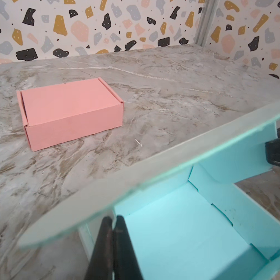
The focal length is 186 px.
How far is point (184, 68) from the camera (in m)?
0.54
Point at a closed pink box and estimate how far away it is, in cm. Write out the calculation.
Location: (69, 109)
Edge pixels: (22, 121), (123, 101)
Apparent span = sqrt((123 - 22)^2 + (121 - 101)^2) = 103 px
Physical span ≈ 15.2 cm
Distance = focal length * physical span / apparent span = 186 * 15.2 / 103 = 27.4 cm
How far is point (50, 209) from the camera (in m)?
0.21
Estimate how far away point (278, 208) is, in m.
0.22
